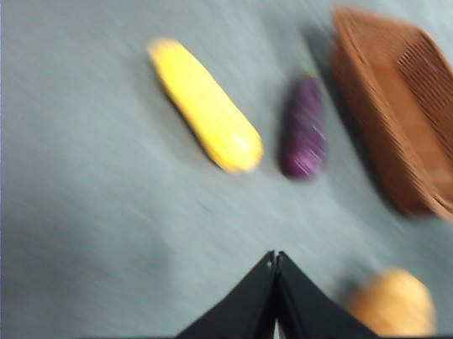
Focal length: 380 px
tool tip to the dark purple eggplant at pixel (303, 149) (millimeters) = 226
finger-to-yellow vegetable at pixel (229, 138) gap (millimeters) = 191
